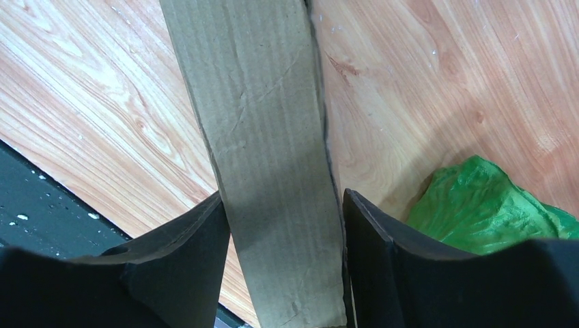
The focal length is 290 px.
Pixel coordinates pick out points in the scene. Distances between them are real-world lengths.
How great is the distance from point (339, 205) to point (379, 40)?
12.7 centimetres

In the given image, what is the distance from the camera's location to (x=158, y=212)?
0.222 metres

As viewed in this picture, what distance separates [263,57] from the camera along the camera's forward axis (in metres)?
0.105

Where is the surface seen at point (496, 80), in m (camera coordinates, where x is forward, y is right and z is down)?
(0.211, 0.153, -0.059)

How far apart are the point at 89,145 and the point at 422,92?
237mm

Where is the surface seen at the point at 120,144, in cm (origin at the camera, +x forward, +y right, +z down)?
(20.2, -11.5, -1.2)

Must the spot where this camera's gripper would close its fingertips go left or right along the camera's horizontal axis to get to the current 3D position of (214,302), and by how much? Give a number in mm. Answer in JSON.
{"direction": "left", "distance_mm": 22}

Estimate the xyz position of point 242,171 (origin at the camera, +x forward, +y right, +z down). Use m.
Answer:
(0.120, -0.018, 0.004)

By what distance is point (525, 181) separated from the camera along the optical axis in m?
0.242

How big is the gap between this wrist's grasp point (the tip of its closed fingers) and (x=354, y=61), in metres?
0.111

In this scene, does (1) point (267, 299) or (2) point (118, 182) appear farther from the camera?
(2) point (118, 182)

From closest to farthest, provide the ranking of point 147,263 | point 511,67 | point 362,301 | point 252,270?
1. point 147,263
2. point 362,301
3. point 252,270
4. point 511,67

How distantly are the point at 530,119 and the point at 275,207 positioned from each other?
0.223 meters

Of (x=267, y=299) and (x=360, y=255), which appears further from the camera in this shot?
(x=267, y=299)

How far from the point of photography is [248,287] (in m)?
0.140

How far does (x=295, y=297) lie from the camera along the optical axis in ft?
0.459

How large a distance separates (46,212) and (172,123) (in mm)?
116

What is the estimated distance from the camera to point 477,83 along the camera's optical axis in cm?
21.0

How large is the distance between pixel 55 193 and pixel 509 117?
13.42 inches

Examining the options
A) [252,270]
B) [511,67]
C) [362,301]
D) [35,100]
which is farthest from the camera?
[511,67]

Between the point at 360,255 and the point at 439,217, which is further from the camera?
the point at 439,217

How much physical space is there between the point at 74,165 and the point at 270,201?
0.164 metres

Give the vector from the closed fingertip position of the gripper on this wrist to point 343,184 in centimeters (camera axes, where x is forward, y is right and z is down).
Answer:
(7.8, 5.0, -0.1)

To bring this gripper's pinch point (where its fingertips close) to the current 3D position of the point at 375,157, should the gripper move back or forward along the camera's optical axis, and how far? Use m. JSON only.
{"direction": "forward", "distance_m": 0.073}

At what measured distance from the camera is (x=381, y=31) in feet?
0.632

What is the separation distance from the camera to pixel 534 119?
0.733ft

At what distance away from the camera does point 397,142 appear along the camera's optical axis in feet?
0.722
